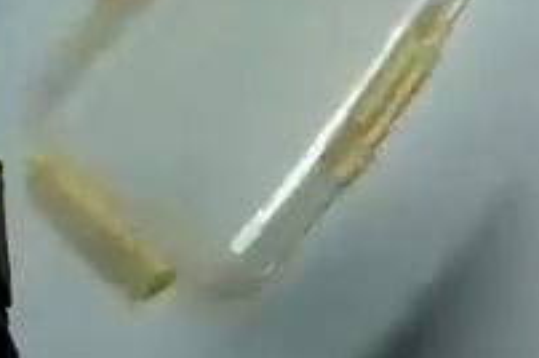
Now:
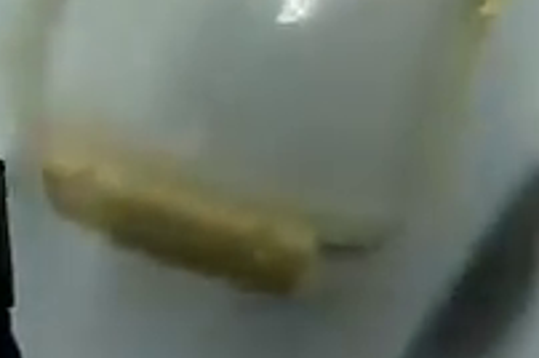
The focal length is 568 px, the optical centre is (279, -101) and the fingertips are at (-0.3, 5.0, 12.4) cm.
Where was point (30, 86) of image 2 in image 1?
[39, 117]
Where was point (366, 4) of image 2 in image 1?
[277, 148]
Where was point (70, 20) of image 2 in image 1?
[82, 89]
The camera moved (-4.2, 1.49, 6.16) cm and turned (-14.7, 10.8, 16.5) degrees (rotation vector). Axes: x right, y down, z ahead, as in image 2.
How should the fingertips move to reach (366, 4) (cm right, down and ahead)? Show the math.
Same point in image 1: (277, 148)
Lens distortion: noticeable, but triangulation still works here
Without the rotation = (277, 148) rotated by (14.7, -10.8, -16.5) degrees = (220, -3)
Shift in x = 220 - 366 = -146 px
Pixels from centre = 220 - 279 = -59 px
Depth = (focal length * move right - pixels from centre * move ahead) / shift = (568 * (-4.2) - (-59) * 6.16) / (-146) = (-2385.6 - (-363.44)) / (-146) = -2022.16 / (-146) = 13.9 cm
Right of the camera = (x - centre x) * depth / focal length = (366 - 279) * 13.9 / 568 = 2.1 cm
Down from the camera = (y - centre y) * depth / focal length = (4 - (-101)) * 13.9 / 568 = 2.6 cm
From the fingertips = (right, down, depth) - fingertips = (2.1, 2.6, 13.9) - (-0.3, 5.0, 12.4) = (2.4, -2.4, 1.5) cm
Between the fingers? no
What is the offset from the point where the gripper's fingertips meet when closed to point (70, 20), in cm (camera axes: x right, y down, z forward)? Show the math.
Same point in image 1: (82, 89)
Lens distortion: noticeable, but triangulation still works here
Without the rotation = (82, 89) rotated by (14.7, -10.8, -16.5) degrees = (15, 10)
Shift in x = 15 - 70 = -55 px
Pixels from centre = 15 - 279 = -264 px
Depth = (focal length * move right - pixels from centre * move ahead) / shift = (568 * (-4.2) - (-264) * 6.16) / (-55) = (-2385.6 - (-1626.24)) / (-55) = -759.36 / (-55) = 13.8 cm
Right of the camera ~ -5.4 cm
Down from the camera ~ 3.1 cm
From the fingertips = (right, down, depth) - fingertips = (-5.4, 3.1, 13.8) - (-0.3, 5.0, 12.4) = (-5.1, -1.9, 1.4) cm
Between the fingers? no
